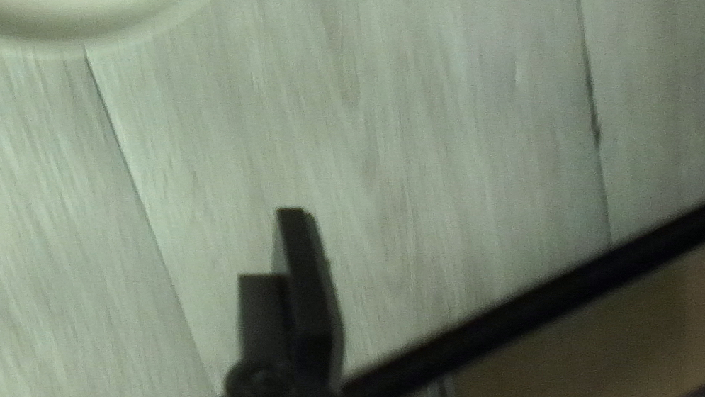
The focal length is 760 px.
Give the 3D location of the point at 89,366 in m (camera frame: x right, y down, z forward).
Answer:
(-0.156, 0.100, 0.434)

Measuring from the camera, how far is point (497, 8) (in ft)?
1.656

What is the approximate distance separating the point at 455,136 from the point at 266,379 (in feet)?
1.370

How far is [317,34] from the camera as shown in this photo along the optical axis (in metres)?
0.453

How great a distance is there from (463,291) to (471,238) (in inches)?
1.49

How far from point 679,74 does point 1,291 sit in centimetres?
47.6

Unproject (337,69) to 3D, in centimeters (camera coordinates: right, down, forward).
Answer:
(-1.0, -7.6, 46.4)

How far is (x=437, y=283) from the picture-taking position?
536mm

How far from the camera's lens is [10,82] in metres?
0.380

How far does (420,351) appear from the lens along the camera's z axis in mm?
538

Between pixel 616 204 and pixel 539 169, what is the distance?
77 mm

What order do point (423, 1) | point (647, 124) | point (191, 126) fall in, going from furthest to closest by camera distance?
1. point (647, 124)
2. point (423, 1)
3. point (191, 126)

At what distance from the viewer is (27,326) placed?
1.348 feet

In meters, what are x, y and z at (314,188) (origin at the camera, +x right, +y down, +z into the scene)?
(-0.024, -0.006, 0.476)

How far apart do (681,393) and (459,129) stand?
32.7 cm

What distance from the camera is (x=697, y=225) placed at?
2.002 feet

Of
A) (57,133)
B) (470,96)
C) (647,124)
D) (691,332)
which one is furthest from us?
(691,332)

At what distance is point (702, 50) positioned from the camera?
58.9 centimetres

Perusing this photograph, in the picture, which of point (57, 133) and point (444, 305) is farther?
point (444, 305)

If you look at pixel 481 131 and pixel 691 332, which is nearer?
pixel 481 131

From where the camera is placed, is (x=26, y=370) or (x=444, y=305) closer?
(x=26, y=370)

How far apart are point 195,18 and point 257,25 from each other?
1.43 inches

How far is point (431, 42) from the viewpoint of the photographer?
0.489 metres
